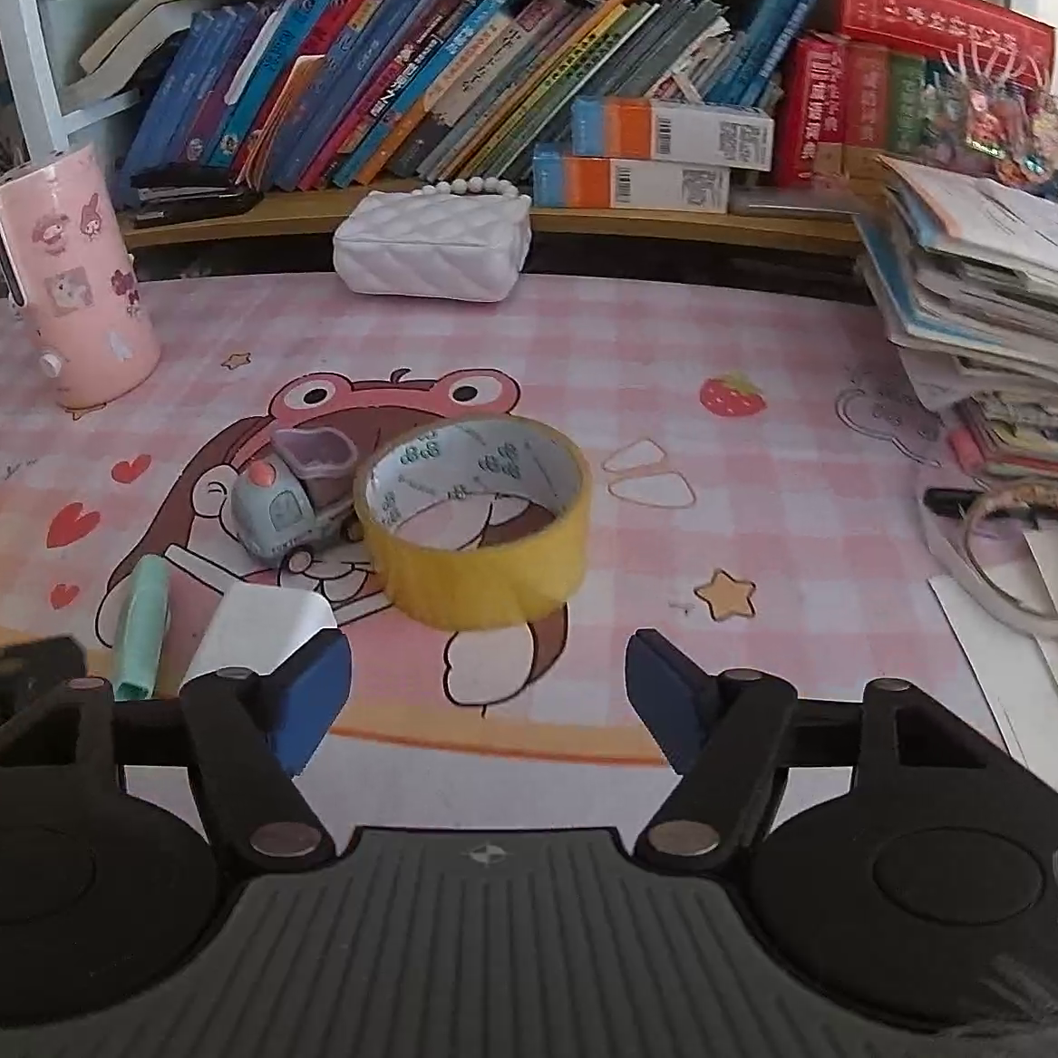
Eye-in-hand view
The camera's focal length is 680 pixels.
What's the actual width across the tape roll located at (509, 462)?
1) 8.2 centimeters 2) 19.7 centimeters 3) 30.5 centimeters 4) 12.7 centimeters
1)
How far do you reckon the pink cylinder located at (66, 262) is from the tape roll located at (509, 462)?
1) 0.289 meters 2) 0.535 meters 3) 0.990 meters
1)
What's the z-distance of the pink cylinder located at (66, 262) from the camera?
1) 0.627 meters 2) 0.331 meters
2)
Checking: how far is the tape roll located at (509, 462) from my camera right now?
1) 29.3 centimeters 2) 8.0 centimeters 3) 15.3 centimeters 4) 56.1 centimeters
1)
